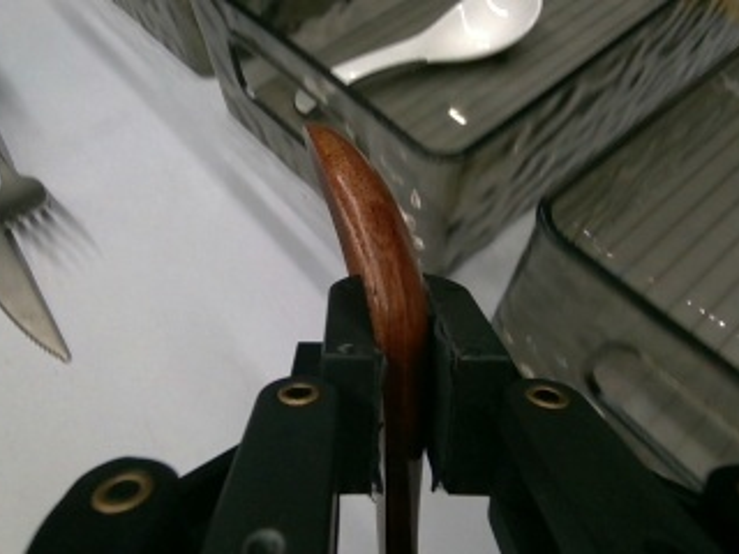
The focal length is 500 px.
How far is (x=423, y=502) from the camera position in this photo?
6.43 inches

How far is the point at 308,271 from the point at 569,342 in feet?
0.345

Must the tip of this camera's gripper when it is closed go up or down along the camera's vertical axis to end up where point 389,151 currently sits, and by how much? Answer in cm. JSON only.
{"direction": "up", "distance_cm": 4.7}

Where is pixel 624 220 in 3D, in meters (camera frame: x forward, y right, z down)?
(0.214, 0.106, -0.024)

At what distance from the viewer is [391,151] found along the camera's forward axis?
0.497 feet

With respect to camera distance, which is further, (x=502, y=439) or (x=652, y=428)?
(x=652, y=428)

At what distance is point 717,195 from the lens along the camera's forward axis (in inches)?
8.64

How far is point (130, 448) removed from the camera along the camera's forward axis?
0.173m

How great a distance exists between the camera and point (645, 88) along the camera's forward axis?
21.2cm

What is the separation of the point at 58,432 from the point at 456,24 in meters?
0.259

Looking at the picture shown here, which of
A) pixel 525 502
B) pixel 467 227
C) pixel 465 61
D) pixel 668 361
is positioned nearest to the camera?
pixel 525 502

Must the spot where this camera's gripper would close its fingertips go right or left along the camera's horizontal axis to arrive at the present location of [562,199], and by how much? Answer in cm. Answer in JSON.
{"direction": "right", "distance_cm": 4.5}

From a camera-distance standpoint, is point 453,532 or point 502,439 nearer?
point 502,439

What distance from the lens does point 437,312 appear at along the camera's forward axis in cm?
8.6

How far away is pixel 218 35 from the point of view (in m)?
0.203

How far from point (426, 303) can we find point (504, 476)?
0.102 ft

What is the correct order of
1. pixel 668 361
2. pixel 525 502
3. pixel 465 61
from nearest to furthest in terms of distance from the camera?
1. pixel 525 502
2. pixel 668 361
3. pixel 465 61

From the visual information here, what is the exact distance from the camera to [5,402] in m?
0.183

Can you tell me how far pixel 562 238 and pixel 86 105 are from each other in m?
0.259

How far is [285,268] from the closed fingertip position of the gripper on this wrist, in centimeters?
10.3

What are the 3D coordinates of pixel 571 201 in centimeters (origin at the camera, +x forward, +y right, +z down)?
(13.7, 5.4, -2.0)

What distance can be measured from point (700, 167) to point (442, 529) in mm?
190

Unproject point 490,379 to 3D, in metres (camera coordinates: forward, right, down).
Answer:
(0.072, 0.017, 0.015)

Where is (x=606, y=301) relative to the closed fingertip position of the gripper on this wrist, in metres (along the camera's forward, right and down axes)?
(0.008, 0.052, -0.003)

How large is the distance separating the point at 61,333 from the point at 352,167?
0.548 ft

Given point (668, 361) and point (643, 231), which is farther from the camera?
point (643, 231)

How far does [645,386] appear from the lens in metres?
0.129
